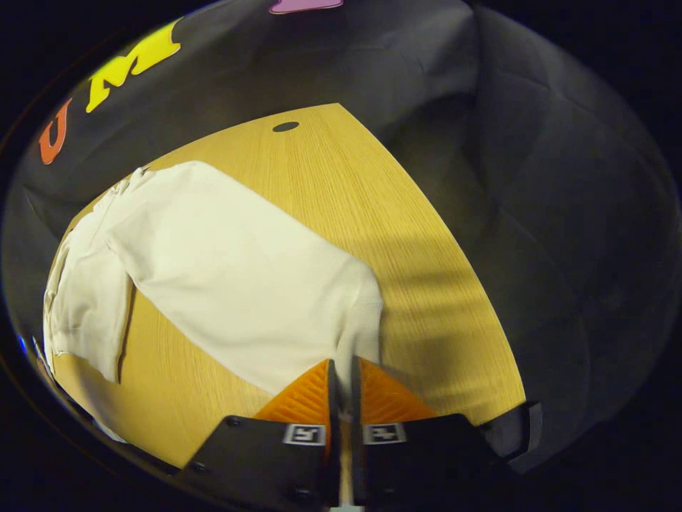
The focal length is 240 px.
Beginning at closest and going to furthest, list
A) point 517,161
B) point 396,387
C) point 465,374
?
point 396,387 < point 465,374 < point 517,161

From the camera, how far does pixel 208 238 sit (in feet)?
0.690

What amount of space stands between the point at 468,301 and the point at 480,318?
1.8 centimetres

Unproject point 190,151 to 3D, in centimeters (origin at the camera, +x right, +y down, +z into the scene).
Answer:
(-37.7, -29.9, 42.4)

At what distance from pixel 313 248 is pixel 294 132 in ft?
1.031

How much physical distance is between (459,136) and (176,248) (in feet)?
2.160

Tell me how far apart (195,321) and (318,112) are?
51.4 centimetres

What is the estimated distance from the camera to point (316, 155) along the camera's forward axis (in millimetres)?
289

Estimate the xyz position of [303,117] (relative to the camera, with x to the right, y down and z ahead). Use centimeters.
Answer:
(-8.4, -34.4, 41.4)

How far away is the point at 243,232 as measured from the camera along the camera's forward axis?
0.210 metres

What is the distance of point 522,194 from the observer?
34.2cm

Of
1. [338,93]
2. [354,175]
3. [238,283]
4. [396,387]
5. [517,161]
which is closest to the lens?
[396,387]

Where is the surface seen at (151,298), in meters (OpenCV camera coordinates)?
(-0.190, 0.047, 0.168)

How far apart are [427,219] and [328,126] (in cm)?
30.2

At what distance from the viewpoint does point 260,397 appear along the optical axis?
0.393 feet

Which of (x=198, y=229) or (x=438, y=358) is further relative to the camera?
(x=198, y=229)

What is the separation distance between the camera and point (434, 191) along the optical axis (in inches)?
25.64

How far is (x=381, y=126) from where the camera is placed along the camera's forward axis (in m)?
0.489

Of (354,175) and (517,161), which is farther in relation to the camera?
(517,161)

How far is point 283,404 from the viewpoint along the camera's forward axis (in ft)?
0.261

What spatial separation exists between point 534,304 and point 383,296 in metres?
0.409

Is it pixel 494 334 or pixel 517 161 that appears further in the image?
pixel 517 161

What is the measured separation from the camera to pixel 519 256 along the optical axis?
378 millimetres
